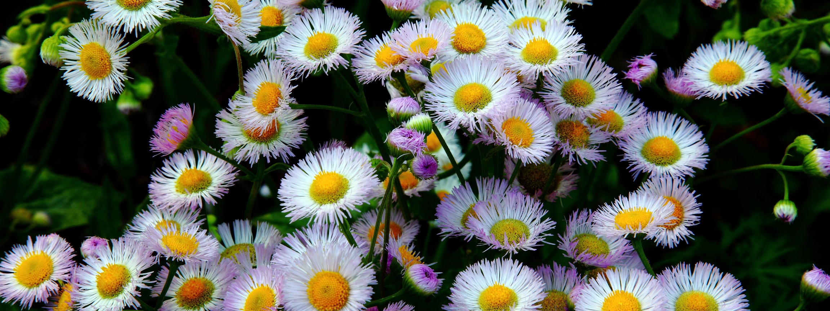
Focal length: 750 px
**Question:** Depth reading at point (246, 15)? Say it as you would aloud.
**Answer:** sixteen centimetres

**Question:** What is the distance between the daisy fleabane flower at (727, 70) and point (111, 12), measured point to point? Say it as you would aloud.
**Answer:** fourteen centimetres

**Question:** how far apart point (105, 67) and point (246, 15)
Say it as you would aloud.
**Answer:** three centimetres

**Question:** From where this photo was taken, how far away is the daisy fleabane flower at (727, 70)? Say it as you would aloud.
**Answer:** seventeen centimetres

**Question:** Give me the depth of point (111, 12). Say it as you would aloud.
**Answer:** fifteen centimetres

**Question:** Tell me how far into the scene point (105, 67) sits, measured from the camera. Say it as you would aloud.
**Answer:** fifteen centimetres

